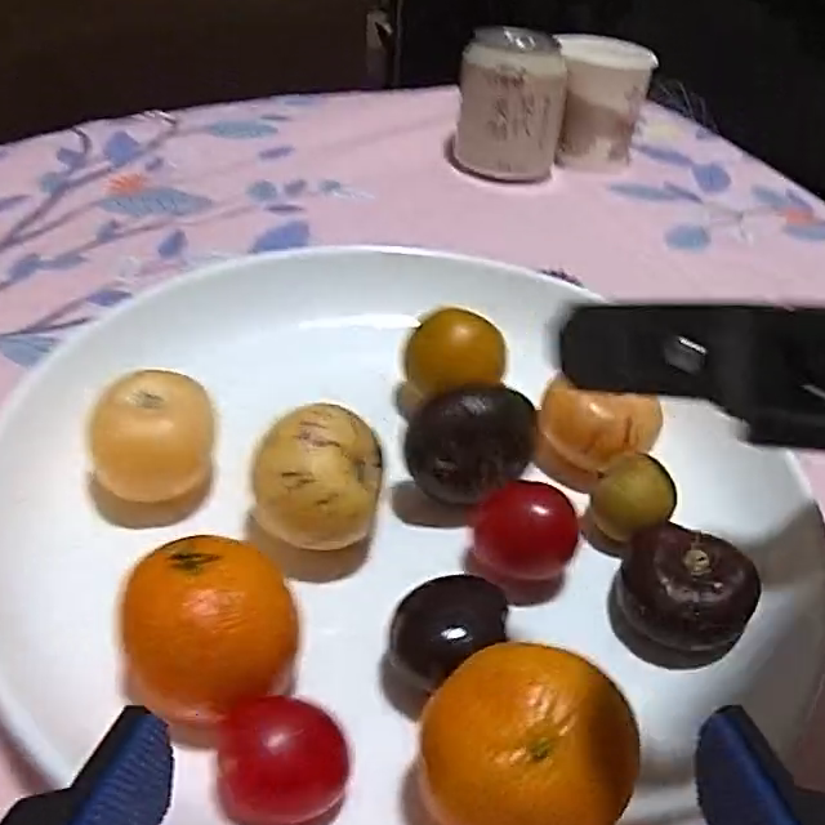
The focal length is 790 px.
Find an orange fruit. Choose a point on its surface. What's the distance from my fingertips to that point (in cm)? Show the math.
Where the fingertips would meet: pixel (430, 719), depth: about 13.1 cm
Orange fruit: pixel (533, 754), depth: about 14.7 cm
Forward = object depth - fingertip depth = 14.7 - 13.1 = 1.6 cm
Right of the fingertips: about 2.0 cm
Down from the fingertips: about 1.2 cm
Total distance = sqrt(forward^2 + right^2 + down^2) = sqrt(1.6^2 + 2.0^2 + 1.2^2) = 2.8 cm
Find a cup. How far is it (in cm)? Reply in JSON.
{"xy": [605, 74], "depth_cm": 44.1}
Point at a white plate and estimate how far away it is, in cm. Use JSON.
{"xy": [289, 329], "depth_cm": 30.0}
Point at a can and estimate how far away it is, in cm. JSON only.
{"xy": [511, 79], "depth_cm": 41.9}
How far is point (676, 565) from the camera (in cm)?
21.8
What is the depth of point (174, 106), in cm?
109.9
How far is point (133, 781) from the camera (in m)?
0.101
